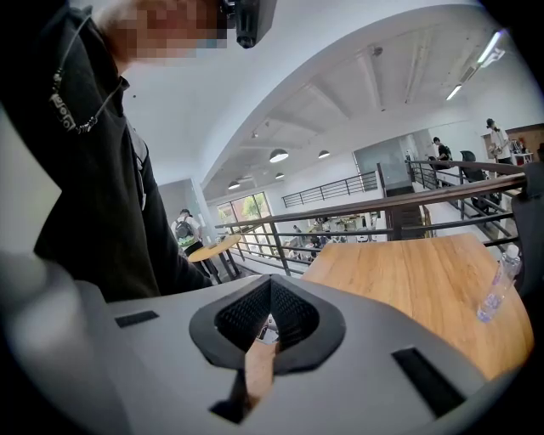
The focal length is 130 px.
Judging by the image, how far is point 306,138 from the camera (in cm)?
543.0

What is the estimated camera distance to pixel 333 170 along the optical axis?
5979 millimetres

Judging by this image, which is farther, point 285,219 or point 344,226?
point 344,226

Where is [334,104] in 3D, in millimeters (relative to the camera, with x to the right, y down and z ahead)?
(2048, -3647, 3214)

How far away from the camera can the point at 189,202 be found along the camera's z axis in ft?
9.794

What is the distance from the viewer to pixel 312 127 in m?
4.584

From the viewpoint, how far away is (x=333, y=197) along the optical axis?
20.915ft

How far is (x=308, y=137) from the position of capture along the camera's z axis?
5.311 metres

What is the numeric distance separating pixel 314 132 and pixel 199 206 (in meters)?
5.482

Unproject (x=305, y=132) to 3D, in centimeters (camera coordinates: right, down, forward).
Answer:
(143.1, -350.8, 488.8)

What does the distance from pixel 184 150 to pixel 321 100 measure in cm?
415.7

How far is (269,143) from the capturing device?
497.4 centimetres

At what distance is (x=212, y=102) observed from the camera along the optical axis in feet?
5.478

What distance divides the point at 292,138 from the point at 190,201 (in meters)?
4.779

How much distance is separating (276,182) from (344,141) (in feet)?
14.691

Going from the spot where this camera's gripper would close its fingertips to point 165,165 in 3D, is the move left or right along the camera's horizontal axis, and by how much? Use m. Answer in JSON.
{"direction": "left", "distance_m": 2.471}

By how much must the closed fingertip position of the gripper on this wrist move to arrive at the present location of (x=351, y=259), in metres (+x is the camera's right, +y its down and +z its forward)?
(0.459, 0.202, 0.540)

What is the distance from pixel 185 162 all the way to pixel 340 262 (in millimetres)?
3574

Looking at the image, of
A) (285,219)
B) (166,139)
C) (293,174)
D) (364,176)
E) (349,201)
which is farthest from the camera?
(293,174)

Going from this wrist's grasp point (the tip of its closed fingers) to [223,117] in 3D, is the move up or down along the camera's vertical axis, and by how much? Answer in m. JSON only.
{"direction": "up", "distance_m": 1.477}

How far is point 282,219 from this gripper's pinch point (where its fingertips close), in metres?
1.336

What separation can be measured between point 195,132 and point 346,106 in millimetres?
4870

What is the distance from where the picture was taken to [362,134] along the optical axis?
170.63 inches

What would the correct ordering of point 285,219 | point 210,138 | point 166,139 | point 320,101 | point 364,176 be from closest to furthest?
1. point 285,219
2. point 210,138
3. point 166,139
4. point 320,101
5. point 364,176

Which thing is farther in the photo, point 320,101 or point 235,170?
point 235,170

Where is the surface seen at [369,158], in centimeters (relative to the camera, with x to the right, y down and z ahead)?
(442.4, -257.4, 478.4)

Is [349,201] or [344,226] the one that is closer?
[349,201]
